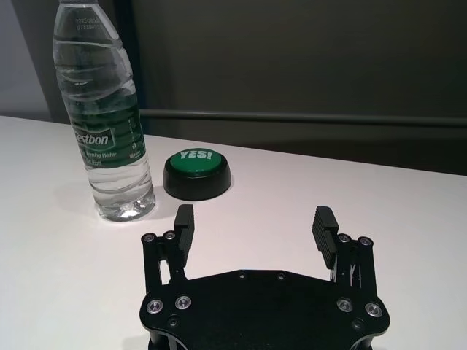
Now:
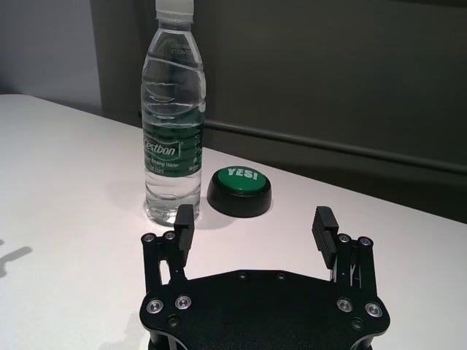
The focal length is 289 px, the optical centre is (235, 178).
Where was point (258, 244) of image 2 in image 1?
[219, 224]
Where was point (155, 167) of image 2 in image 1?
[91, 160]
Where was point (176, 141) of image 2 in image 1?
[107, 128]
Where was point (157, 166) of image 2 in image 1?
[94, 159]
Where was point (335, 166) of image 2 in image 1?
[305, 138]
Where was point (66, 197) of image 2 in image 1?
[10, 210]
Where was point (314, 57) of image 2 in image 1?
[265, 30]
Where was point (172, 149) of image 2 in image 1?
[105, 138]
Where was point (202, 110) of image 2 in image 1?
[132, 92]
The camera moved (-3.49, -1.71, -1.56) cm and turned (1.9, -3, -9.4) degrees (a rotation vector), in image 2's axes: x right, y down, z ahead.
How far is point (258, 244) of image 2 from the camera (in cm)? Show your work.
In image 1: (219, 224)
Lens distortion: small
Corrected for the turn = (219, 224) rotated by (-1.9, 3, 9.4) degrees = (226, 232)
Shift in x = 226 − 258 = -32 px
Pixels from centre = 226 − 235 = -9 px
Depth = (focal length × move right − pixels from centre × move ahead) ÷ shift = (289 × (-3.49) − (-9) × (-1.56)) ÷ (-32) = (-1008.61 − 14.04) ÷ (-32) = -1022.65 ÷ (-32) = 32.0 cm
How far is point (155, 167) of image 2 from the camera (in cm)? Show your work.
In image 1: (91, 160)
Lens distortion: small
Corrected for the turn = (91, 160) rotated by (-1.9, 3, 9.4) degrees = (114, 148)
Shift in x = 114 − 155 = -41 px
Pixels from centre = 114 − 235 = -121 px
Depth = (focal length × move right − pixels from centre × move ahead) ÷ shift = (289 × (-3.49) − (-121) × (-1.56)) ÷ (-41) = (-1008.61 − 188.76) ÷ (-41) = -1197.37 ÷ (-41) = 29.2 cm
